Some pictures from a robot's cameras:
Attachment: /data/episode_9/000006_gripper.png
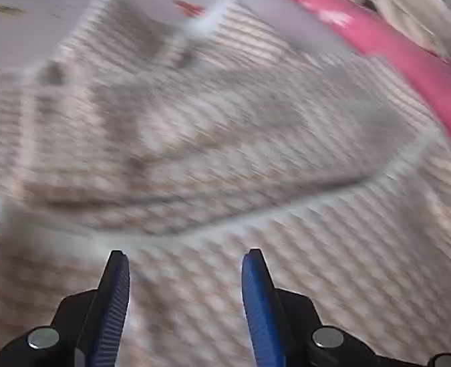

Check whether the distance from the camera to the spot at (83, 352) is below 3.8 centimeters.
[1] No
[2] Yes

[1] No

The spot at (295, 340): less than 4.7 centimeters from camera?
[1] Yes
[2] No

[2] No

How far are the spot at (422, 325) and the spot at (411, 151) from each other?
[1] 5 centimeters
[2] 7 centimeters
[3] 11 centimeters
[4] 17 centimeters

[4] 17 centimeters

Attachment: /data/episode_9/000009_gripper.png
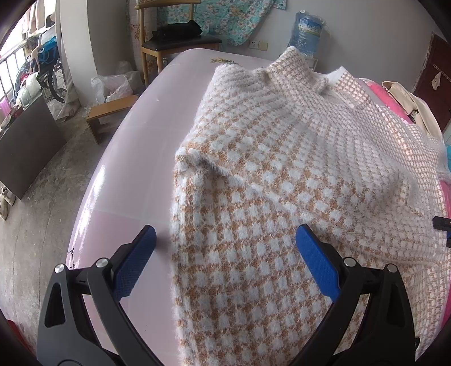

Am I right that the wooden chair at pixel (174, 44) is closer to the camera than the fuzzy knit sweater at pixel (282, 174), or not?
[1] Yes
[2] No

[2] No

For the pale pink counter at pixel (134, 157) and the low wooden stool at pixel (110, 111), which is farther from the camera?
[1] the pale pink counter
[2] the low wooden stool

[2] the low wooden stool

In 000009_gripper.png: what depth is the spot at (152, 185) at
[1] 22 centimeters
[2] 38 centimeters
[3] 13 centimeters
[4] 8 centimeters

[3] 13 centimeters

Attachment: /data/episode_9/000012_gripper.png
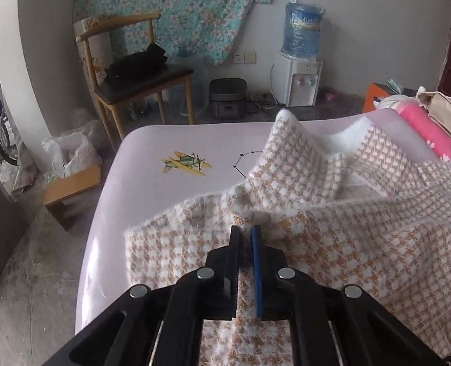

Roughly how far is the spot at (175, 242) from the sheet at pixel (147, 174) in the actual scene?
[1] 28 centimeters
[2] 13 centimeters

[2] 13 centimeters

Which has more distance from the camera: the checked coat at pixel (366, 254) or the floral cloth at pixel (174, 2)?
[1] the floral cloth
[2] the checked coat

[1] the floral cloth

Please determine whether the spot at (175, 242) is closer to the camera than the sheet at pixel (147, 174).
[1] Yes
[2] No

[1] Yes

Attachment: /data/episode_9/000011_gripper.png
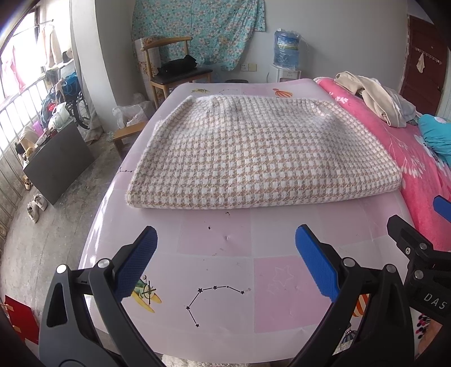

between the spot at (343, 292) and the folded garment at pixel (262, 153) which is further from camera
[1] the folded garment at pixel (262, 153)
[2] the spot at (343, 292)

[1] the folded garment at pixel (262, 153)

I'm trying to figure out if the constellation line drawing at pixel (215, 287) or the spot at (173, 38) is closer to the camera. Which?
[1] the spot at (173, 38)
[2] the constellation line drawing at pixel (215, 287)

[2] the constellation line drawing at pixel (215, 287)

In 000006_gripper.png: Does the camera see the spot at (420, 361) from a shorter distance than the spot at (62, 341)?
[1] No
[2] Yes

[1] No

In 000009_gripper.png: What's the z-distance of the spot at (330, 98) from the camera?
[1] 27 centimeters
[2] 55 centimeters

[1] 27 centimeters

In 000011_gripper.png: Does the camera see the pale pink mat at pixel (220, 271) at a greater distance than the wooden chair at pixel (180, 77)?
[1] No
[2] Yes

[1] No

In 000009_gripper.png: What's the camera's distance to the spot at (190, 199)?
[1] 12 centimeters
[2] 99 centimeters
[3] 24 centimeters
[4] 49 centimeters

[1] 12 centimeters

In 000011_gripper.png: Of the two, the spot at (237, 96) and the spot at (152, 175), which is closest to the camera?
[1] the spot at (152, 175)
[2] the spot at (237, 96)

[1] the spot at (152, 175)

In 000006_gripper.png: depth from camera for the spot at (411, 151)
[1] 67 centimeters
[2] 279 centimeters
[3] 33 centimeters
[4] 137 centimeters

[3] 33 centimeters

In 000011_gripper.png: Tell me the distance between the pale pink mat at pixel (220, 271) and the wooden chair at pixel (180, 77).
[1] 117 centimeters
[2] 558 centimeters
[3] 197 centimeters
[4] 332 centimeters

[1] 117 centimeters

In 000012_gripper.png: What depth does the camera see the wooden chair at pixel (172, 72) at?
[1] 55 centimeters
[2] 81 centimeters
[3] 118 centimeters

[2] 81 centimeters

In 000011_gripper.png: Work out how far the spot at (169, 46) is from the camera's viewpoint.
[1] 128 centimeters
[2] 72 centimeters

[1] 128 centimeters

